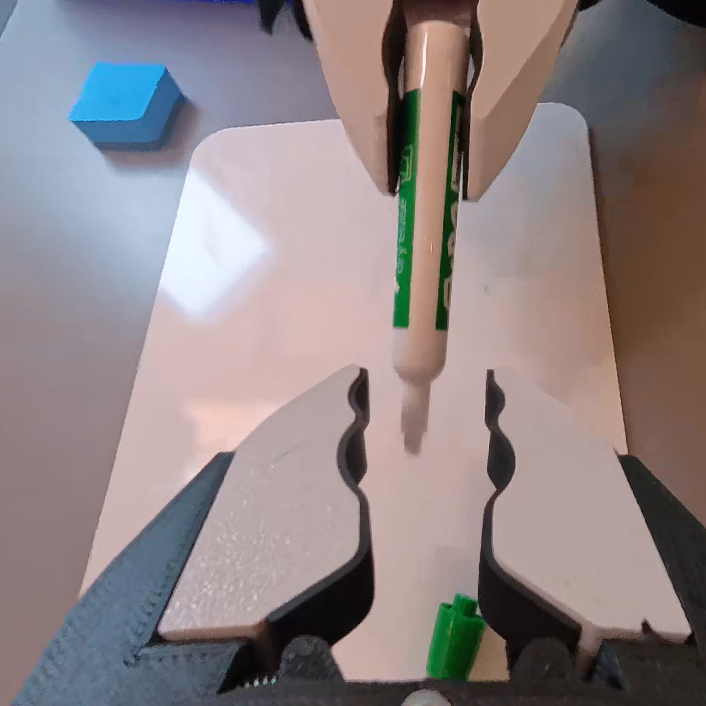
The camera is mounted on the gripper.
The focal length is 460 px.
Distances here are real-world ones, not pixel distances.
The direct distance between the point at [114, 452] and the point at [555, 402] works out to 21.0 cm.
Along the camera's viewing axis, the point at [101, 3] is 41.9 cm out.
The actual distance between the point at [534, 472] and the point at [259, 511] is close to 5.1 cm.
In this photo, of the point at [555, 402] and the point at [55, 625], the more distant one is the point at [55, 625].
